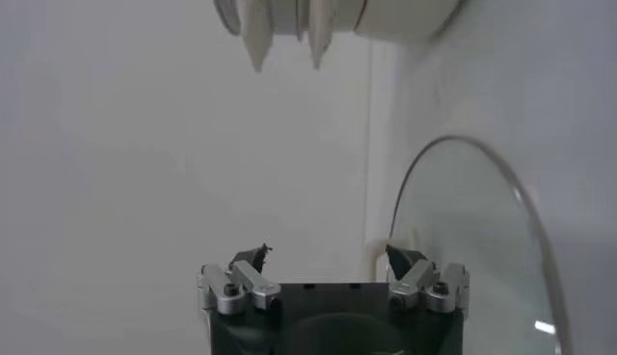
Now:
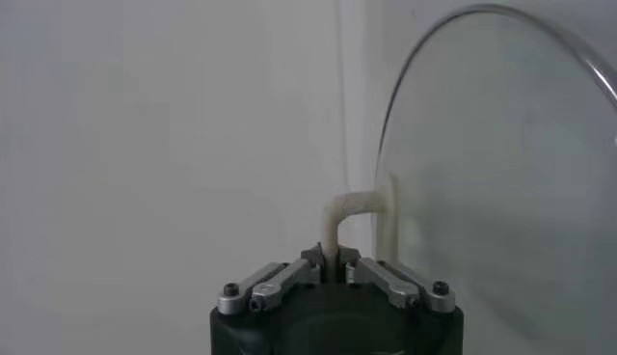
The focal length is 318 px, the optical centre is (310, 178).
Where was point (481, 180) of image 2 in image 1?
[468, 236]
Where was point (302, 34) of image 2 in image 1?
[338, 95]
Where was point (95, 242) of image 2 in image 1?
[143, 251]
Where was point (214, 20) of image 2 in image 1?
[267, 78]
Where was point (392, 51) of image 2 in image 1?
[413, 129]
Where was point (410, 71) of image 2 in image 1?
[425, 149]
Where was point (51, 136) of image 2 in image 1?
[123, 157]
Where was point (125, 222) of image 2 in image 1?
[171, 236]
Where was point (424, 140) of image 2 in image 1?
[432, 201]
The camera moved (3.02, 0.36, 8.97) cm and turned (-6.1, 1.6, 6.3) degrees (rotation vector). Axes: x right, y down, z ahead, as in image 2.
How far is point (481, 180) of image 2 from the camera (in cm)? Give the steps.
Same point in image 1: (468, 236)
Lens distortion: small
Without the rotation = (468, 236) rotated by (6.1, -1.6, -6.3) degrees = (459, 184)
Parallax in x = 459 - 481 = -22 px
Pixels from centre = 459 - 310 = 149 px
Depth = (focal length · move right - pixels from centre · move ahead) / parallax = (318 · 3.02 - 149 · 8.97) / (-22) = (960.36 - 1336.53) / (-22) = -376.17 / (-22) = 17.1 cm
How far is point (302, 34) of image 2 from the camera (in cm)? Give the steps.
Same point in image 1: (338, 95)
Lens distortion: small
Without the rotation = (338, 95) rotated by (6.1, -1.6, -6.3) degrees = (318, 56)
Parallax in y = 56 - 34 = 22 px
Pixels from centre = 56 - 178 = -122 px
Depth = (focal length · move down - pixels from centre · move ahead) / parallax = (318 · 0.36 - (-122) · 8.97) / 22 = (114.48 - (-1094.34)) / 22 = 1208.82 / 22 = 54.9 cm
